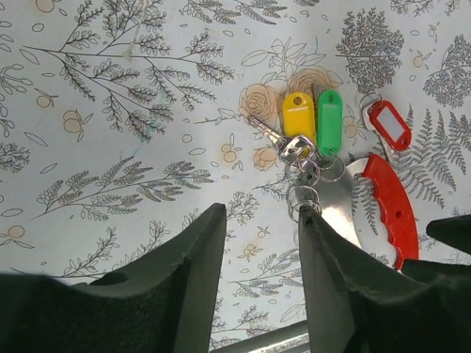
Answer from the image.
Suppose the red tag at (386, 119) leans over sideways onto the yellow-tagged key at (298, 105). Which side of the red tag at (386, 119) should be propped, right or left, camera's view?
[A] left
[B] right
[A]
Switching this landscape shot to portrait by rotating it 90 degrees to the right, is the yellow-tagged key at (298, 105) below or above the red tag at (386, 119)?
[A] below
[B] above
[B]
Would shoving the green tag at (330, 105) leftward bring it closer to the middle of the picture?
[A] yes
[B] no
[A]
